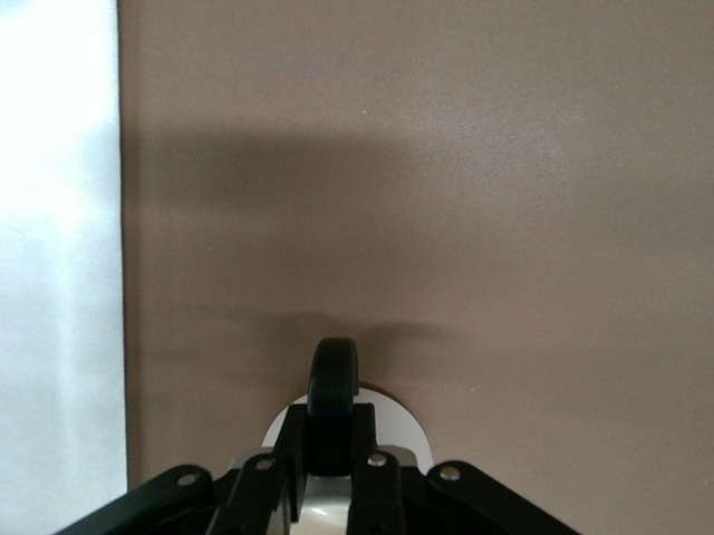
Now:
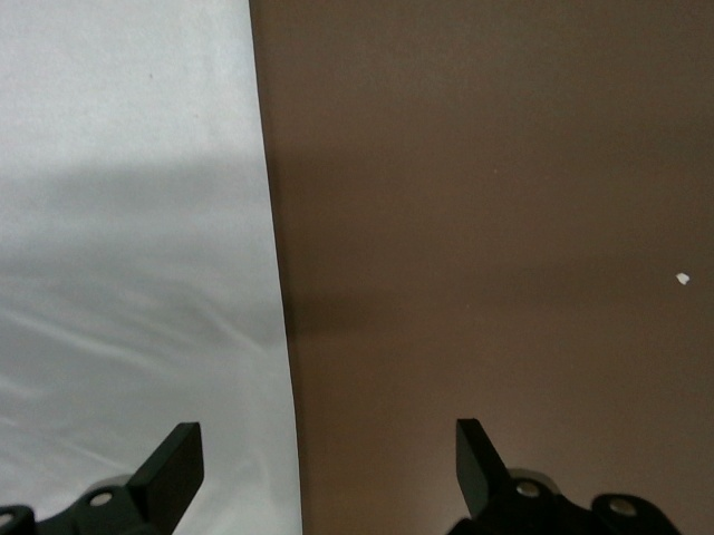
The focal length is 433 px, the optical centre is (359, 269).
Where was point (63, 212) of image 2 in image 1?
out of view
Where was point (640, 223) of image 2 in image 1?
out of view
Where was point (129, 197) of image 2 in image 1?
out of view
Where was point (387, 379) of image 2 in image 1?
out of view
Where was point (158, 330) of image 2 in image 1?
out of view
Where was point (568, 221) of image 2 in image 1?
out of view
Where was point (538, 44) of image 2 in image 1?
[451, 373]
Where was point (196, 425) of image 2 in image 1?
on the gripper
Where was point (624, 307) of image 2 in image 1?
out of view
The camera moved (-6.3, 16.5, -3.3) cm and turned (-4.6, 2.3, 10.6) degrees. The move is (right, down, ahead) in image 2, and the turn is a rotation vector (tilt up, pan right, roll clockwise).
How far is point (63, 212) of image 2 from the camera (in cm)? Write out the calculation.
Match in image 1: out of view, so can't triangulate
Estimated depth ≈ 27.8 cm
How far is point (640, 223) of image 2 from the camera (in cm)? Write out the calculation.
Match in image 1: out of view, so can't triangulate
Estimated depth ≈ 30.1 cm
